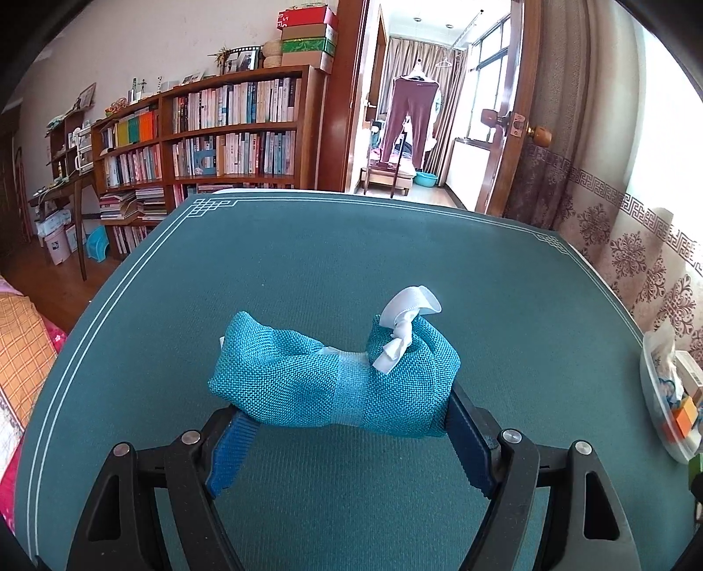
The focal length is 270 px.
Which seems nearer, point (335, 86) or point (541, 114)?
point (541, 114)

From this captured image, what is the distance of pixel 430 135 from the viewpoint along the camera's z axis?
2.162 meters

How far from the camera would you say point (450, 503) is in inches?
4.67

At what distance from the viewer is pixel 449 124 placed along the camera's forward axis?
3327mm

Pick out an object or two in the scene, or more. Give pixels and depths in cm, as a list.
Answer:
- white ribbon (407, 325): 10.4 cm
- bookshelf (211, 136): 98.3 cm
- teal woven fabric pouch (334, 382): 9.5 cm

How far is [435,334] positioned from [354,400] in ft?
0.144

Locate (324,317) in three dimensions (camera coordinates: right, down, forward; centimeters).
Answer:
(-2.4, 0.7, 21.9)

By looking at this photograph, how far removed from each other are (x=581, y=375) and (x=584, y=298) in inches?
7.15

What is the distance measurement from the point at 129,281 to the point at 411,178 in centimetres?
328.3

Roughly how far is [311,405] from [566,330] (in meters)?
0.300

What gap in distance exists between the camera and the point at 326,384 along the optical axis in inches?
3.71

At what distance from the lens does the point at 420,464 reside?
0.137 metres

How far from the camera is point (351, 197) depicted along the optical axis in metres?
0.424

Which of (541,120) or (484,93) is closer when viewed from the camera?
(541,120)

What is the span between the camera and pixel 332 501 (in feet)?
0.386

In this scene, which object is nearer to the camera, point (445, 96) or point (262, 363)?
point (262, 363)

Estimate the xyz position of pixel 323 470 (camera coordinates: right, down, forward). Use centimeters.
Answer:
(-1.7, 9.0, 13.1)

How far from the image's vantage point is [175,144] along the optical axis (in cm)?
100.1
